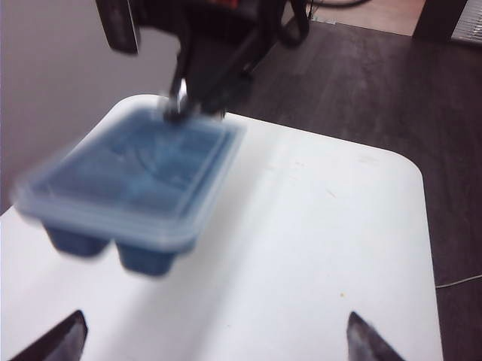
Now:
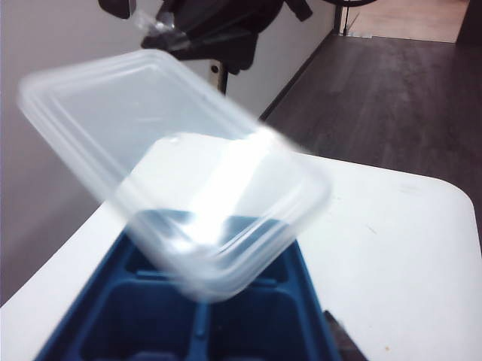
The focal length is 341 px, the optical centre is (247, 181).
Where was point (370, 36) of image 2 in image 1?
[333, 22]
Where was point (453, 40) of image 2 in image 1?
[410, 34]
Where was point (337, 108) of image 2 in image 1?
[299, 91]
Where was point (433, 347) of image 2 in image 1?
[382, 294]
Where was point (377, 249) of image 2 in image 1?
[336, 210]
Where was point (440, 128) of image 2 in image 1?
[393, 116]
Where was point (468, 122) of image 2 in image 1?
[418, 112]
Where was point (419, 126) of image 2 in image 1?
[374, 113]
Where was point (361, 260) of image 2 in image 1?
[321, 220]
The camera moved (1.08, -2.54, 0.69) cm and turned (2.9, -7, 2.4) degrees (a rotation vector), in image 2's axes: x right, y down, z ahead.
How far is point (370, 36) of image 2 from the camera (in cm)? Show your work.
Same point in image 1: (333, 22)
Lens distortion: small
With the camera's turn undone = (333, 22) rotated by (-2.9, 7, -2.4) degrees = (370, 33)
Parallax in y = 33 − 36 = -3 px, too small to triangulate
Estimated depth ≈ 276.2 cm
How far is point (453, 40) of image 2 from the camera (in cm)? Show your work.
Same point in image 1: (410, 34)
Lens distortion: small
With the camera's turn undone = (410, 34) rotated by (-2.9, 7, -2.4) degrees = (454, 37)
Parallax in y = 37 − 40 = -3 px, too small to triangulate
Estimated depth ≈ 258.9 cm
